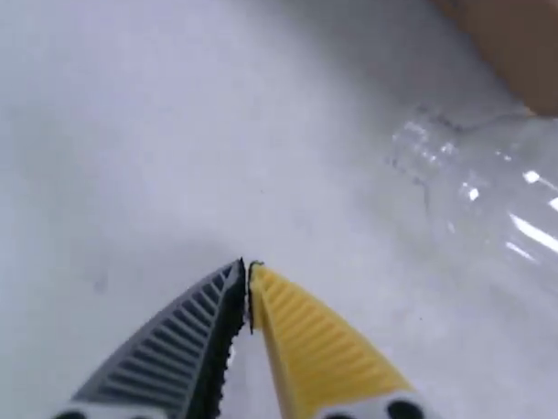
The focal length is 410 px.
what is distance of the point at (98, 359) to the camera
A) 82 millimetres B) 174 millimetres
B) 174 millimetres
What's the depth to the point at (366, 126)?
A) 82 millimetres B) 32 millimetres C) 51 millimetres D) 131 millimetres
D) 131 millimetres
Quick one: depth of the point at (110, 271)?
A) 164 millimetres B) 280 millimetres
A) 164 millimetres
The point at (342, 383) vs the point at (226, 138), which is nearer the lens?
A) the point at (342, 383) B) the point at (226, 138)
A) the point at (342, 383)
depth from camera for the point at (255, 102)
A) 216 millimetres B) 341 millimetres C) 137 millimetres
C) 137 millimetres
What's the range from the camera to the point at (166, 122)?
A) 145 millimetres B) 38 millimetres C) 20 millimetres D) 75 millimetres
A) 145 millimetres
